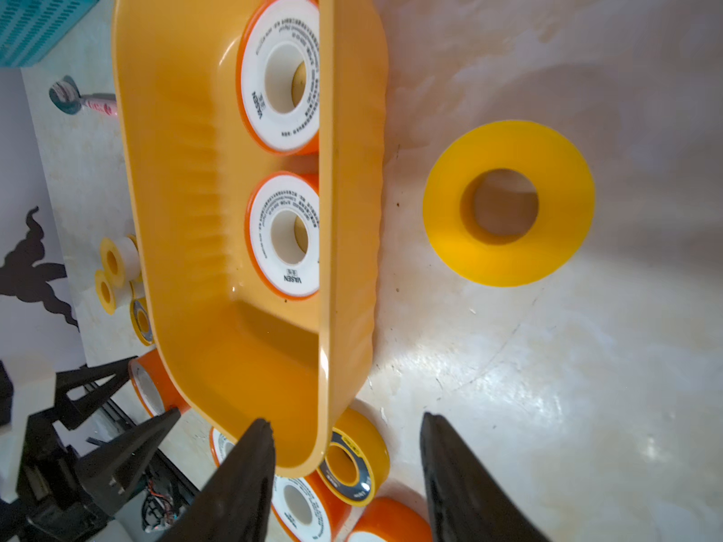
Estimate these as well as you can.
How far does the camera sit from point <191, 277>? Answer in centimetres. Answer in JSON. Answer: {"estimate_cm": 23.9}
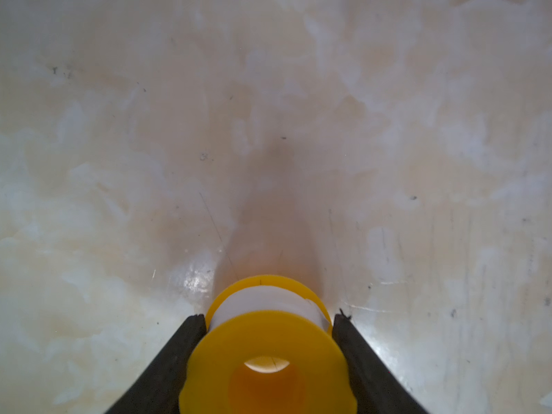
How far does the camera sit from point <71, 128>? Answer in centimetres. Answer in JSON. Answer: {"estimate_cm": 9.4}
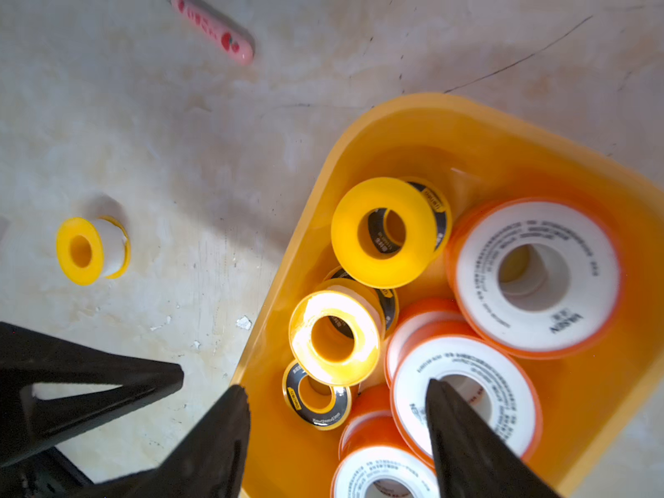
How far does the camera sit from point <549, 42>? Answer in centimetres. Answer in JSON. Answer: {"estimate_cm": 15.9}
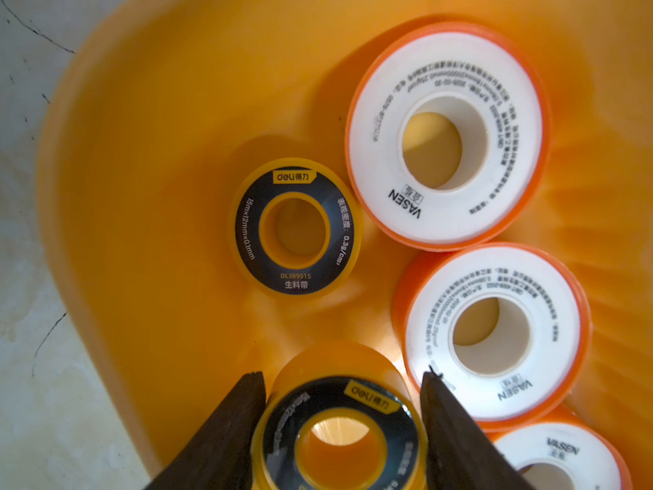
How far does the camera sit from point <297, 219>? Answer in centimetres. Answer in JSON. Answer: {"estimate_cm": 11.7}
